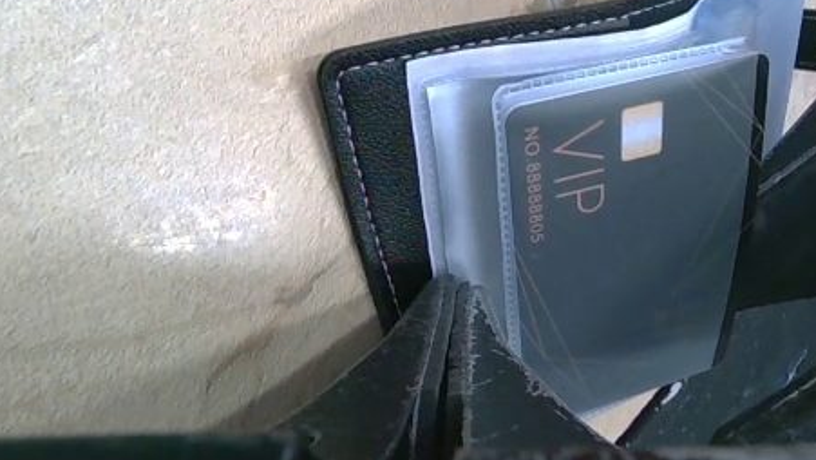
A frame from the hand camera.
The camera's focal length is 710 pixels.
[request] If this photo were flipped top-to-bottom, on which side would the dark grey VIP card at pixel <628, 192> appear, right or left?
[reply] right
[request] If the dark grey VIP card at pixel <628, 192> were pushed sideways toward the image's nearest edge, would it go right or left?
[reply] right
